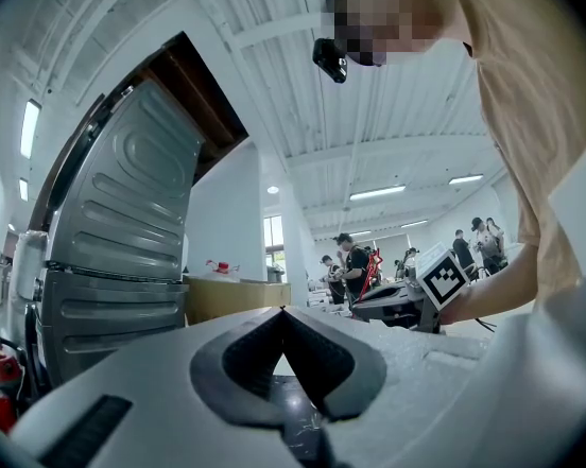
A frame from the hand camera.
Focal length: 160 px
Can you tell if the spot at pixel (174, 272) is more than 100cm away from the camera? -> no
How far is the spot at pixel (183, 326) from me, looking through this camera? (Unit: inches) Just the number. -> 21
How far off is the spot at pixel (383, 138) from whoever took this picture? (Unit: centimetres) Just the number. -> 206
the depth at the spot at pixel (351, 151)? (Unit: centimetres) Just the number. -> 212
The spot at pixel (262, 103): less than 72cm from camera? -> no
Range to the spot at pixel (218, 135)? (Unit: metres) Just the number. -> 1.51
